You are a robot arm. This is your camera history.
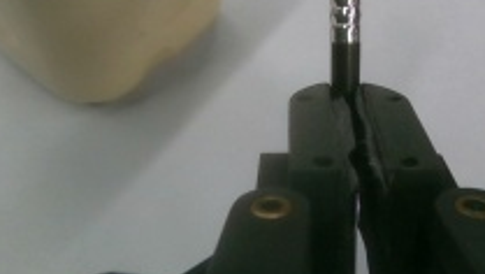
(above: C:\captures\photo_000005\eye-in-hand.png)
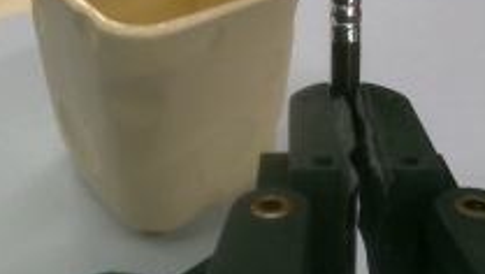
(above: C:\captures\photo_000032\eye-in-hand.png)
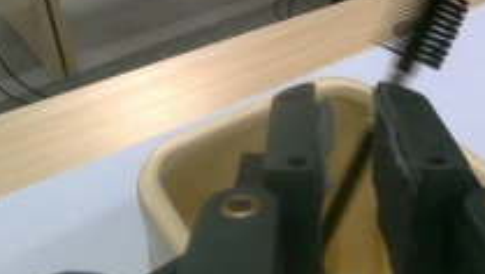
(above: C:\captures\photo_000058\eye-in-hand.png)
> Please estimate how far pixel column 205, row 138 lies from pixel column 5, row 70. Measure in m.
1.420 m.
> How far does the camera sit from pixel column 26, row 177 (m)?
0.309 m.
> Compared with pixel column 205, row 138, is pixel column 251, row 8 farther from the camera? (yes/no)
Yes.
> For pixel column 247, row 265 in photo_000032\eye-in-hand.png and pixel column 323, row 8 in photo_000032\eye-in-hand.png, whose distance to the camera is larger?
Pixel column 323, row 8 in photo_000032\eye-in-hand.png.
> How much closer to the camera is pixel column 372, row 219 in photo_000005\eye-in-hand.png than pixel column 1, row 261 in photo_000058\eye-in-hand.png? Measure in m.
0.161 m.
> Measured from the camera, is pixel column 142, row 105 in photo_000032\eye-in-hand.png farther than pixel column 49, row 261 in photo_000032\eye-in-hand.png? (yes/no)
No.
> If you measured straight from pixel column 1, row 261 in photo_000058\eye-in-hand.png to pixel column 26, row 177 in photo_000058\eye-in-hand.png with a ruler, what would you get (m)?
0.075 m.
